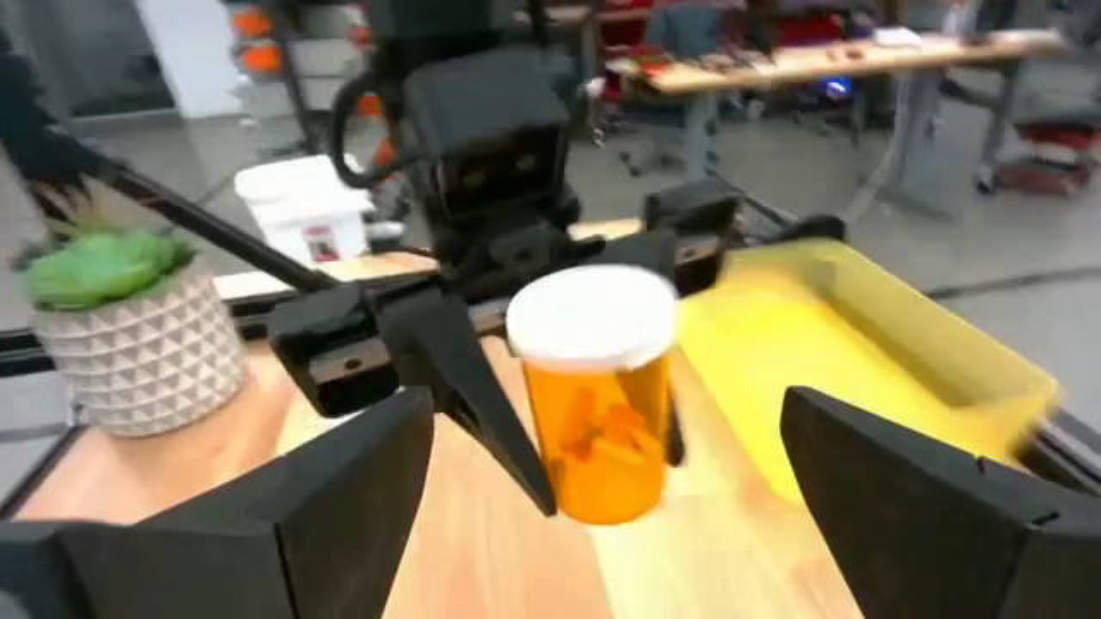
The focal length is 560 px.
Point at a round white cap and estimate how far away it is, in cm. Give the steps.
Position in the image: (590, 320)
Edge pixels: (506, 318), (675, 318)
Size in pixels = 675 - 506 = 169 px
Physical size ~ 4.4 cm
Depth = focal length * physical size / size in pixels = 560 * 4.4 / 169 = 14.6 cm
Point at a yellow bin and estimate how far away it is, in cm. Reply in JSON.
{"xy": [809, 318], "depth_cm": 54.4}
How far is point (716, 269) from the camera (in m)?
0.248
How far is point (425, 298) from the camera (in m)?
0.194
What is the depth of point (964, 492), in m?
0.065
